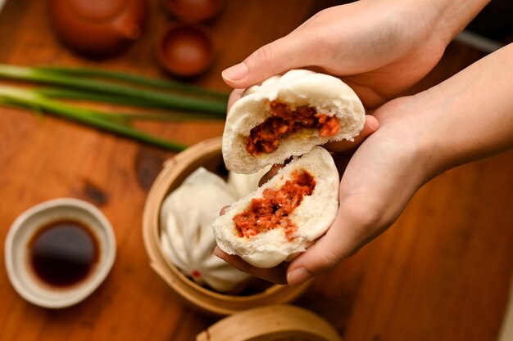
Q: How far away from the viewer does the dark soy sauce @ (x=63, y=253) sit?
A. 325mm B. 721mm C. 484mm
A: B.
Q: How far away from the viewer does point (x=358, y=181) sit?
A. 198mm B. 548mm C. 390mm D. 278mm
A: B.
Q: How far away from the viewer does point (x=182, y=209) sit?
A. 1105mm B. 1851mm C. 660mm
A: C.
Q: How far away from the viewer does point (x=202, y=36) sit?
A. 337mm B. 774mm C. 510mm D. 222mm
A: B.
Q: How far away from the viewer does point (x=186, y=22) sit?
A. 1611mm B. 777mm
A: B.
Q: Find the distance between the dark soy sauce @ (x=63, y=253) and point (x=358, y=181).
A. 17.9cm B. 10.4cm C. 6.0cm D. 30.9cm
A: D.
